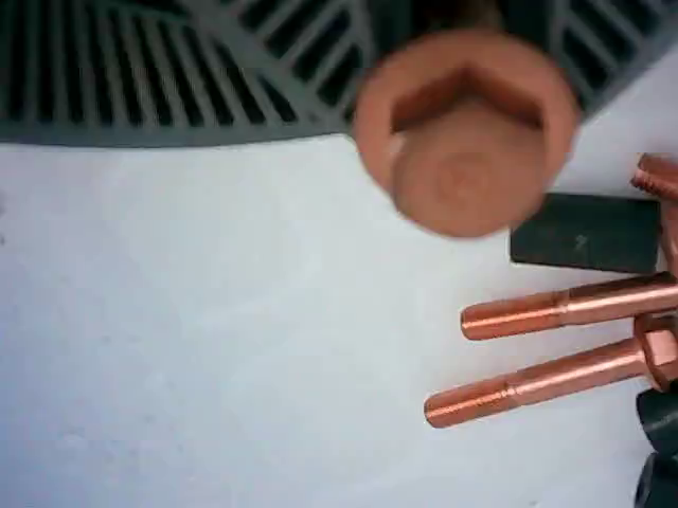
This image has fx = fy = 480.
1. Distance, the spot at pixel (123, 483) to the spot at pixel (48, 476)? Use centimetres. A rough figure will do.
Roughly 3 cm in a straight line.
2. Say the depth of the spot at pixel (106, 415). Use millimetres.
It's about 198 mm away.
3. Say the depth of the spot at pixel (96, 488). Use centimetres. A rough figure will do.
I'd estimate 19 cm.
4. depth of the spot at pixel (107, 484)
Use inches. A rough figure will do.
About 7 in from the camera.
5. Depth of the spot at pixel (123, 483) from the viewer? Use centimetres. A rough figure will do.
Somewhere near 19 cm.
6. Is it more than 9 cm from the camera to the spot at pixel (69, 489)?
yep
